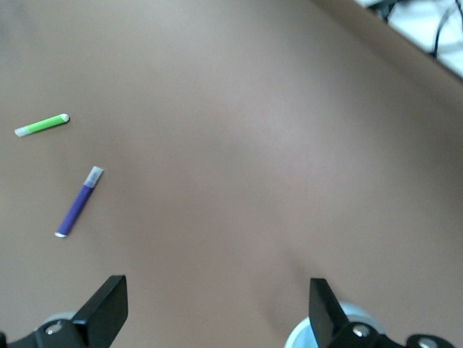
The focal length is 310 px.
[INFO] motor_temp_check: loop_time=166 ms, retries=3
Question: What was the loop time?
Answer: The loop time was 166 ms.

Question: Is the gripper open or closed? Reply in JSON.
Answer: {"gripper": "open"}

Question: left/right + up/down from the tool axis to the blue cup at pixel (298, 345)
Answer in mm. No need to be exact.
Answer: 62 to the right, 108 down

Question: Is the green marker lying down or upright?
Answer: Lying down

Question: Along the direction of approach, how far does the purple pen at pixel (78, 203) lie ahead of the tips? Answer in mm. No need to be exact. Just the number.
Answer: 354

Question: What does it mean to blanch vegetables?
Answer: Boil briefly, then chill in ice water

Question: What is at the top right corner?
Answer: There are dark cables against a pale background in the top right corner.

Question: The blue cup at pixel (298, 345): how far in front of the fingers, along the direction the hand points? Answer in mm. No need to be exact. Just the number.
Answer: 99

